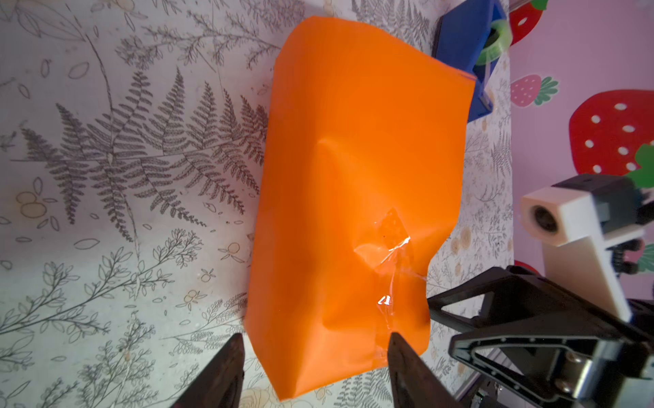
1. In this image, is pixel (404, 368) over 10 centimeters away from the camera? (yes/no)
no
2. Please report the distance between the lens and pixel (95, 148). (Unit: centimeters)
13.5 centimeters
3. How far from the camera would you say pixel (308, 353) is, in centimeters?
13.1 centimeters
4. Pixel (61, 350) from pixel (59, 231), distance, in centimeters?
6.3 centimeters
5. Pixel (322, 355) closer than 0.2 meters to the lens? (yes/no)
yes
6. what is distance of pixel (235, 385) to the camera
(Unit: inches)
3.2 inches
